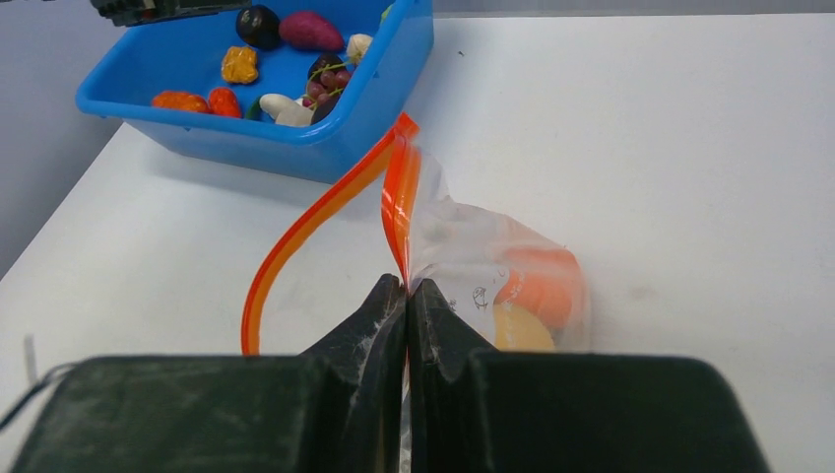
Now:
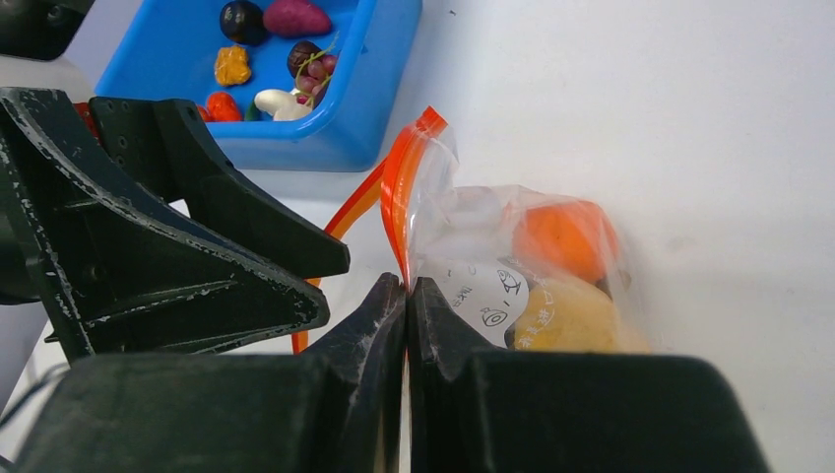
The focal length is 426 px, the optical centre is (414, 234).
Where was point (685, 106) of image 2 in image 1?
[658, 172]
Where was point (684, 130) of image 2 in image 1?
[655, 193]
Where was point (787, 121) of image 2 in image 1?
[742, 199]
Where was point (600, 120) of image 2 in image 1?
[582, 172]
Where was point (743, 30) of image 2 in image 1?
[713, 114]
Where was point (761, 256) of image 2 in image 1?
[709, 315]
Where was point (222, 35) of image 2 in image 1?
[235, 35]
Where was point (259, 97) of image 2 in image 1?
[264, 98]
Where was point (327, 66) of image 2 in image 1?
[338, 79]
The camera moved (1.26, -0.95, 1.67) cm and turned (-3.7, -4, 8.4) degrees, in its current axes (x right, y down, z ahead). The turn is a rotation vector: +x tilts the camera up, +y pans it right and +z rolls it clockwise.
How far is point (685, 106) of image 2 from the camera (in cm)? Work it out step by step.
In image 1: (658, 172)
Lens distortion: small
With the camera's turn undone = (658, 172) rotated by (3.7, 4, -8.4) degrees = (688, 101)
Disparity in y = 101 - 106 = -5 px, too small to triangulate
Estimated depth ≈ 35.8 cm
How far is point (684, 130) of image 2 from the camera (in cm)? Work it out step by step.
In image 1: (655, 193)
Lens distortion: small
With the camera's turn undone = (655, 193) rotated by (3.7, 4, -8.4) degrees = (688, 124)
Disparity in y = 124 - 130 = -6 px, too small to triangulate
Estimated depth ≈ 35.1 cm
